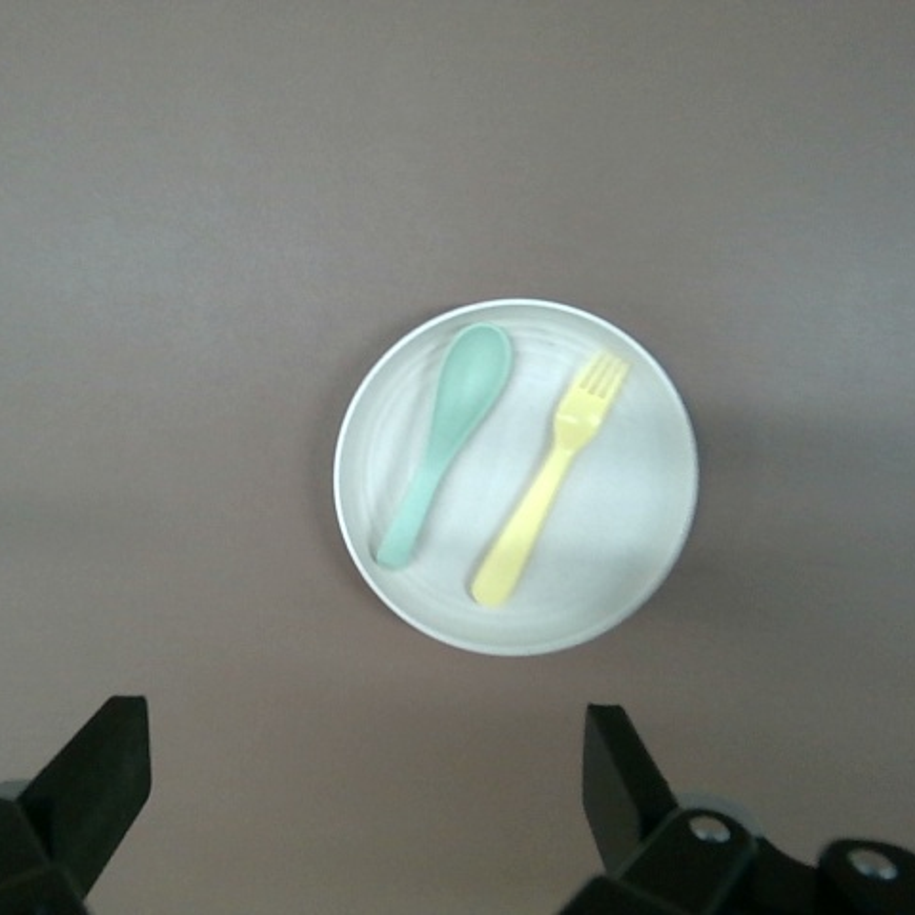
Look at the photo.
<question>alignment move for the plate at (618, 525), in inches?</question>
<answer>Right: 5.1 inches; up: 0.2 inches</answer>
<question>Distance from the jaw tips to the fork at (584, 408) along the approach axis, in inches?</question>
<answer>10.2 inches</answer>
<question>Would the jaws have to travel up or down in the wrist-cam image to be aimed directly at the fork?</question>
<answer>Up</answer>
<question>from the fingertips, is the spoon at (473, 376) under 7 inches away
Return a boolean.</question>
<answer>False</answer>
<question>what sideways move puts the gripper in line with the fork, in inches?</question>
<answer>Right: 4.2 inches</answer>
<question>Find the distance between the plate and the camera. (in inches)</question>
<answer>16.9 inches</answer>
